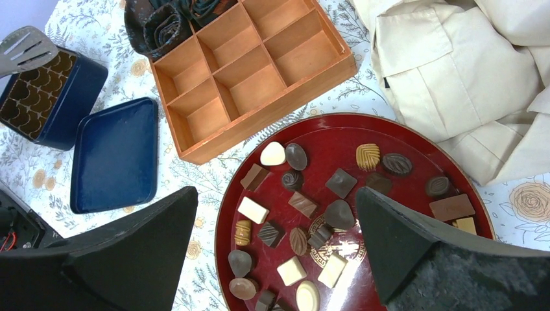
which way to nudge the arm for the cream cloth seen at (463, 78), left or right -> right
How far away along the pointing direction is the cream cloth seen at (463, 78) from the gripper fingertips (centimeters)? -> 16.6 cm
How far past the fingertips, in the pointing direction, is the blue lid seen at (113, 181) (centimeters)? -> 19.2 cm
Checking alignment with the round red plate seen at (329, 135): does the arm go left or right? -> right
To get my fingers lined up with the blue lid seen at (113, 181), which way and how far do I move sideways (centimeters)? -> 27.9 cm left
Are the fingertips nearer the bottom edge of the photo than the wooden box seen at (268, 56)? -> yes
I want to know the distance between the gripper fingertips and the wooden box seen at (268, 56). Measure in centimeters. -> 26.9 cm
